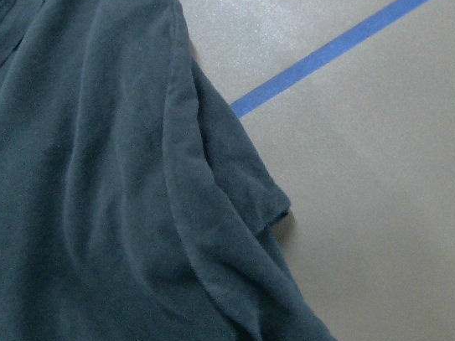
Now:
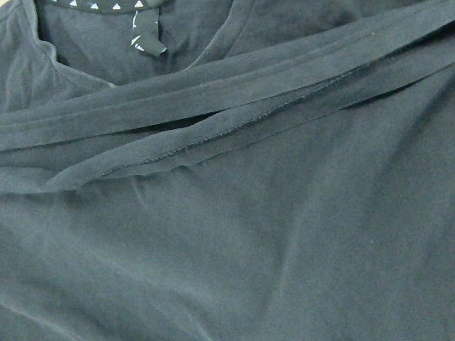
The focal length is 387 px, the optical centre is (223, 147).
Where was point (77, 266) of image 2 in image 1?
out of view
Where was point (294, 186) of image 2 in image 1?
out of view
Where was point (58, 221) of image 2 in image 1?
out of view
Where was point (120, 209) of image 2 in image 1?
out of view
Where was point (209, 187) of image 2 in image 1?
out of view
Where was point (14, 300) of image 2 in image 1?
out of view
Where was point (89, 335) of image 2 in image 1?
out of view
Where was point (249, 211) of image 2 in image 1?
out of view
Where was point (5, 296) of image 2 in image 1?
out of view
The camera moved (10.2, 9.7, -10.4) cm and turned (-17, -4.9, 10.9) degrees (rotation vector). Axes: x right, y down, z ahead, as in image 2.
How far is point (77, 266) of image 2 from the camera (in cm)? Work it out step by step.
Same point in image 1: out of view, so can't triangulate
Depth ≈ 32.8 cm
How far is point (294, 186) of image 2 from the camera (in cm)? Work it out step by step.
Same point in image 1: out of view, so can't triangulate
Depth ≈ 27.0 cm
